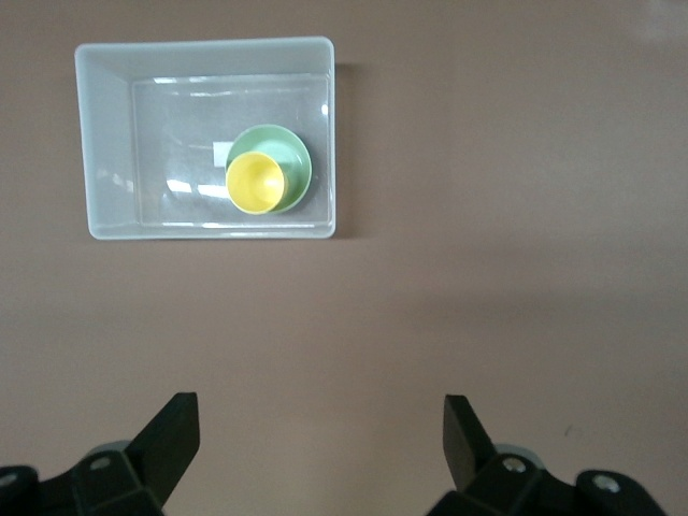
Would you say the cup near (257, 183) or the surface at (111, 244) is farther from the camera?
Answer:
The surface at (111, 244)
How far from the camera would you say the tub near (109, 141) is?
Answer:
About 22.3 inches
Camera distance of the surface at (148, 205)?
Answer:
About 24.7 inches
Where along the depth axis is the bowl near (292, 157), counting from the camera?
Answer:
About 23.7 inches
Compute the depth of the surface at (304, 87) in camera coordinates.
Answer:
About 23.6 inches
